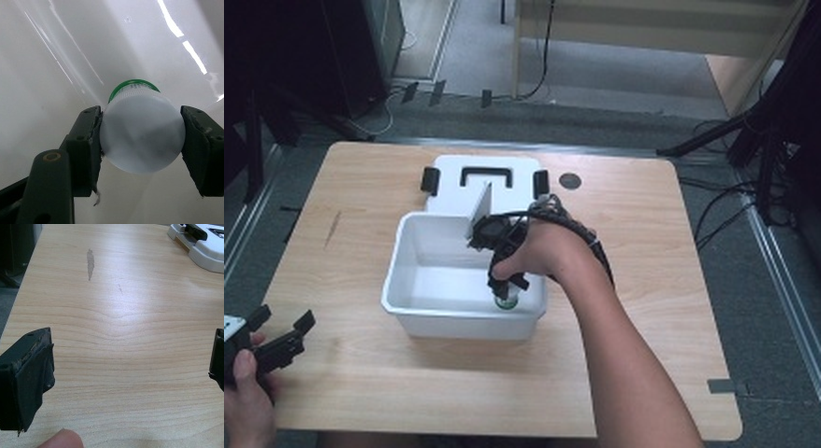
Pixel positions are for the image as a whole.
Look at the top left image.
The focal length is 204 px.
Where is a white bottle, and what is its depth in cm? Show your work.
Location: (142, 134)
Edges: (105, 110), (182, 149)
Span in the image = sqrt((182 - 105)^2 + (149 - 110)^2) = 86 px
Physical span ≈ 3.8 cm
Depth = focal length * physical span / span in the image = 204 * 3.8 / 86 = 9.0 cm
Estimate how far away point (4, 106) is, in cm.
11.4
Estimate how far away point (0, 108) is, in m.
0.11
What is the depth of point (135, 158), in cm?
8.9
